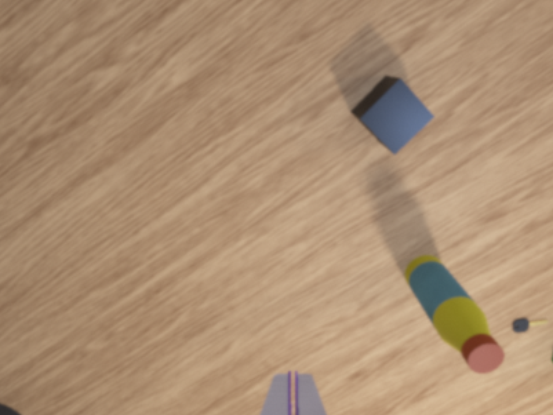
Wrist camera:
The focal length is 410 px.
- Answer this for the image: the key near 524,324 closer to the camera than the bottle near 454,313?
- No
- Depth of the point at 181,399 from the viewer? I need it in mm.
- 513 mm
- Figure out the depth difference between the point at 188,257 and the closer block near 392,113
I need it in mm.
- 93 mm
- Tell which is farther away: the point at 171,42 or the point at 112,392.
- The point at 112,392
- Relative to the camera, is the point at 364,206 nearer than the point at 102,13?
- No
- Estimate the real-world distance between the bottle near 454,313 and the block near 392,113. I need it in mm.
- 183 mm
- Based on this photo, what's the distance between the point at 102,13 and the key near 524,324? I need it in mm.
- 555 mm
